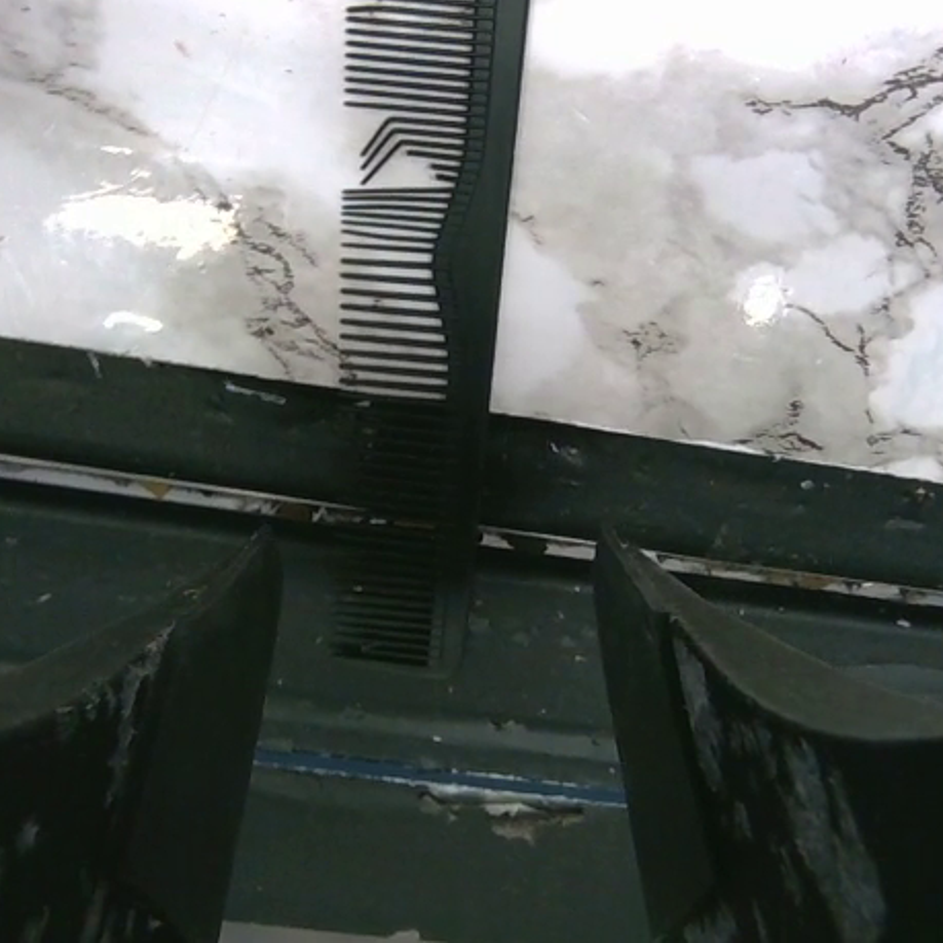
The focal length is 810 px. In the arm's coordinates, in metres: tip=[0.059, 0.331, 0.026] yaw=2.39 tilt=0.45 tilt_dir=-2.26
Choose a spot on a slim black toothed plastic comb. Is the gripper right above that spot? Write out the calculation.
Slim black toothed plastic comb: pixel (434, 23)
Going straight down, the gripper lands at: (442, 510)
Offset right in the image: about 0.002 m
Offset up in the image: about 0.089 m
Image right, in the arm's axes = (cos(yaw), sin(yaw)) = (cos(2.39), sin(2.39)) = (-0.731, 0.683)
Image up, in the arm's axes = (-sin(yaw), cos(yaw)) = (-0.683, -0.731)
Move = offset right * image right + offset up * image up = 0.002 * (-0.731, 0.683) + 0.089 * (-0.683, -0.731) = (-0.062, -0.064) m
New position = tip + move = (0.059, 0.331) + (-0.062, -0.064) = (-0.003, 0.267) m
Length of the move = sqrt((-0.062)^2 + (-0.064)^2) = 0.089 m
Lined up (within 0.02 m)? 0.089 >= 0.02, so no
